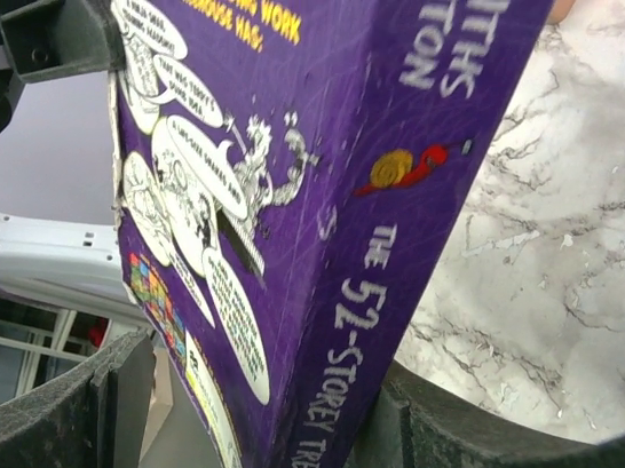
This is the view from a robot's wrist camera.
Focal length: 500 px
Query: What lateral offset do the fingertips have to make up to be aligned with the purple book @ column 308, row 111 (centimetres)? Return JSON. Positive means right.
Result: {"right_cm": 1.2}
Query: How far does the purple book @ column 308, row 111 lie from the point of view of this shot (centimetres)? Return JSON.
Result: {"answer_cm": 7.8}
